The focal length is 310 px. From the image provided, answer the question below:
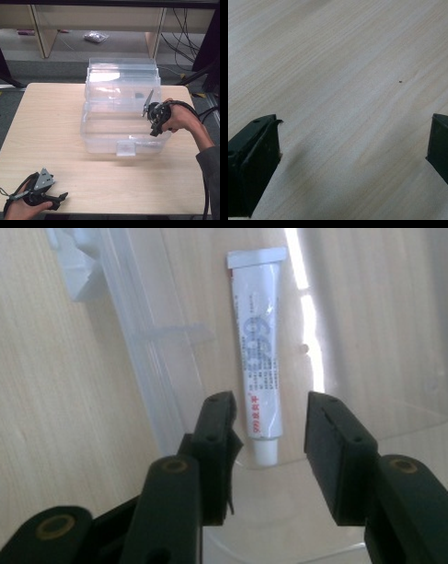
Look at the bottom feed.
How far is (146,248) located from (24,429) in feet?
0.458

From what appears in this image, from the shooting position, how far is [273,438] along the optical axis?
0.180 meters

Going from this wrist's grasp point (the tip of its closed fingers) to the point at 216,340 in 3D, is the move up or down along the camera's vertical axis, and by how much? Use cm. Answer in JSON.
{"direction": "up", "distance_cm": 4.1}

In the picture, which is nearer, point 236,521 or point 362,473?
point 362,473

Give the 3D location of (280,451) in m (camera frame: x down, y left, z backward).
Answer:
(0.037, -0.038, -0.204)

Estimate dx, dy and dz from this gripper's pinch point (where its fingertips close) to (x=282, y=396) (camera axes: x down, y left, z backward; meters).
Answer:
(-0.006, -0.023, -0.086)

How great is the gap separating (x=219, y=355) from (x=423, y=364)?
134 millimetres

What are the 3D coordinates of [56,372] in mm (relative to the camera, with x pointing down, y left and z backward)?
(-15, 106, -199)

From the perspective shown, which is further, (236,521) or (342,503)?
(236,521)

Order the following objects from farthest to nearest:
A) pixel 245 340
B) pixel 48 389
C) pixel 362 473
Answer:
1. pixel 48 389
2. pixel 245 340
3. pixel 362 473

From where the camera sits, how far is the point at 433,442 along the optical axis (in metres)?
0.200

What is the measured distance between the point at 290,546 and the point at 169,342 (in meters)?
0.165

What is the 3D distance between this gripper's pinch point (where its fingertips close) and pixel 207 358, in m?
0.092

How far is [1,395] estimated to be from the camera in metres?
0.202

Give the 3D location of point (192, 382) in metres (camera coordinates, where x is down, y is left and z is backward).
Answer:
(-0.009, 0.020, -0.198)

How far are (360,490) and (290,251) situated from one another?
0.512 ft

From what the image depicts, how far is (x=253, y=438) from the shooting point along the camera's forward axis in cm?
18.2

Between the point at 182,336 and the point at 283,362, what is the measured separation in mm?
66

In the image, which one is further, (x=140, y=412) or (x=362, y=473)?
(x=140, y=412)

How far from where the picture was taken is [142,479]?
0.210 meters

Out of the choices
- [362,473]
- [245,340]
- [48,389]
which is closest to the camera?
[362,473]

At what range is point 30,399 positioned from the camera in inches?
7.95

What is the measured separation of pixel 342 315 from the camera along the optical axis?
18.8 centimetres

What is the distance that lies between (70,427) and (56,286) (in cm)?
8.9

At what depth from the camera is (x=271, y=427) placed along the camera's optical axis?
17.8 cm

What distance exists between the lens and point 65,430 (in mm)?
205

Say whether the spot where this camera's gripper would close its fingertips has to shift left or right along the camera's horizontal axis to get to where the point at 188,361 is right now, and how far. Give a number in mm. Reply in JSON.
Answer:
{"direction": "left", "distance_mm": 38}
